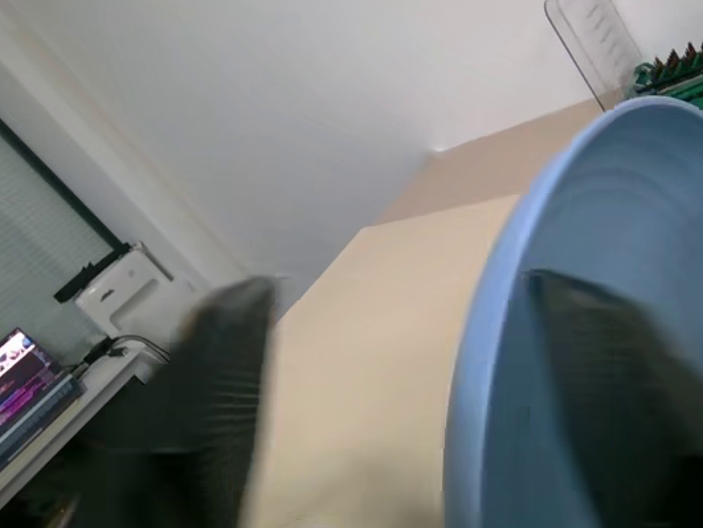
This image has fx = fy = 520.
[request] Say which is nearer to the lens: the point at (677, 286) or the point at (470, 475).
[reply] the point at (470, 475)
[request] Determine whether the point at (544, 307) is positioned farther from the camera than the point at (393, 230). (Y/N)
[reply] N
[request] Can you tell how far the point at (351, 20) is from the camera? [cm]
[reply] 77.8 cm
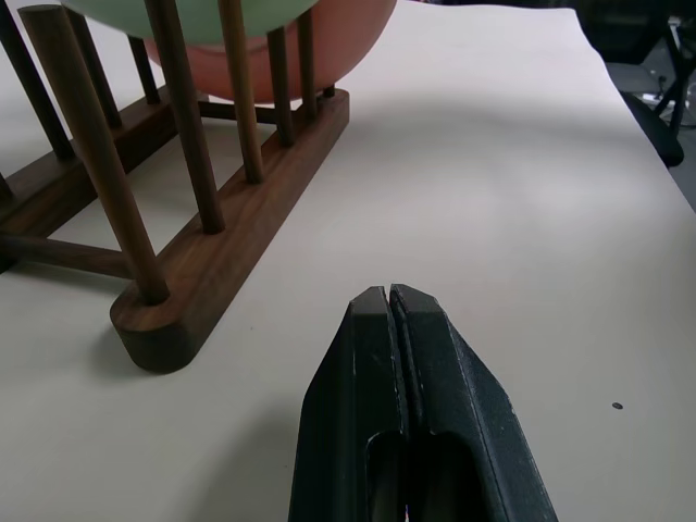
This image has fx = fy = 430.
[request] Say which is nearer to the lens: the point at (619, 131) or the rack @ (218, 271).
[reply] the rack @ (218, 271)
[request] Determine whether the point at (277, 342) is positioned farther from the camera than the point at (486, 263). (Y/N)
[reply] N
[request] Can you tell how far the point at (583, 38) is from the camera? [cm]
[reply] 45.4 cm
